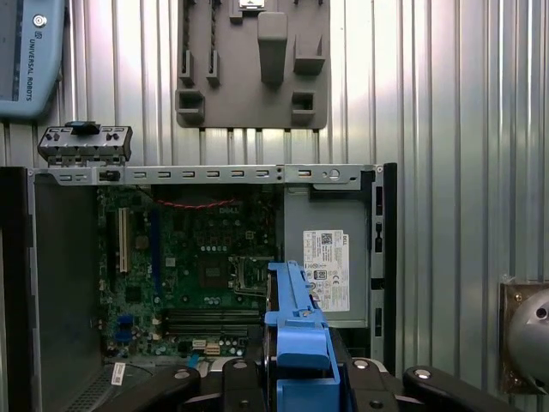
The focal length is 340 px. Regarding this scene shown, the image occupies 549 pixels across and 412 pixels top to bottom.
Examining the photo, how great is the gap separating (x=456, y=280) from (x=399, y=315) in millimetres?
97

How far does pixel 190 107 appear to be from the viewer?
45.2 centimetres

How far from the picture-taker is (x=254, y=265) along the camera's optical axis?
46.0 cm

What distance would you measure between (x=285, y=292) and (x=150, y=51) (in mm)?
435

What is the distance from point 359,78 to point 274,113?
0.430 feet

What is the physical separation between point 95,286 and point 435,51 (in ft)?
1.880

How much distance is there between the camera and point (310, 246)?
1.050ft

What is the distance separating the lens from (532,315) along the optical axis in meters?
0.453

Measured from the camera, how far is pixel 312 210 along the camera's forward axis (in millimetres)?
319

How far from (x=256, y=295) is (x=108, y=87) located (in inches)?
14.08

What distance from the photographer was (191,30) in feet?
1.512

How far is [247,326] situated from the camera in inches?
18.14

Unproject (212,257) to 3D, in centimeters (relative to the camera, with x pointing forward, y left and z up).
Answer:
(46.1, 8.5, -6.3)

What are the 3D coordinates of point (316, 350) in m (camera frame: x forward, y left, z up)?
(0.114, -0.014, -0.047)

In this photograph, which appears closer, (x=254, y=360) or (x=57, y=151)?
(x=254, y=360)

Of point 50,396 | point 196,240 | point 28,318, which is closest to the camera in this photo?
point 28,318

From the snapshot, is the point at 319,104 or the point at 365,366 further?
the point at 319,104

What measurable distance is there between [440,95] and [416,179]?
123mm

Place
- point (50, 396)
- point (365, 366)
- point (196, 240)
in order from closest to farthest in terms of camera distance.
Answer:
point (365, 366), point (50, 396), point (196, 240)

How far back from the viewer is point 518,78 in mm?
475

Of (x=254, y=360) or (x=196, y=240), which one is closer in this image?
(x=254, y=360)

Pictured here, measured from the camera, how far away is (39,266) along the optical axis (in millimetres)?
317

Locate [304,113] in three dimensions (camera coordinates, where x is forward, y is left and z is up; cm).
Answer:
(43.2, -3.8, 12.3)
